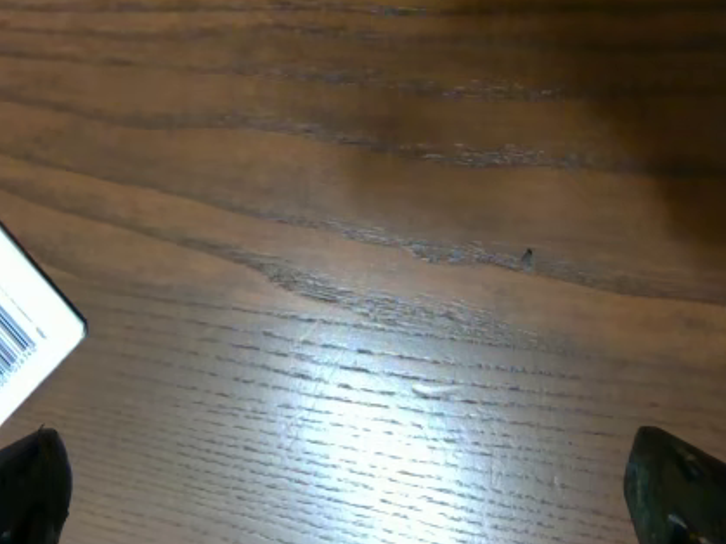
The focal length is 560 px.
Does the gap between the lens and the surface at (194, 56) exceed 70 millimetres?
Yes
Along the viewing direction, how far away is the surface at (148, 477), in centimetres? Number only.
19.5
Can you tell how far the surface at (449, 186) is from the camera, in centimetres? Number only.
14.7
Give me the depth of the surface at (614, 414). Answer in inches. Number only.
5.9
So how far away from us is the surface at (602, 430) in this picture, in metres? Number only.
0.151
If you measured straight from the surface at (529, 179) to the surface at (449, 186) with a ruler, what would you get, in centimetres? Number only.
2.0
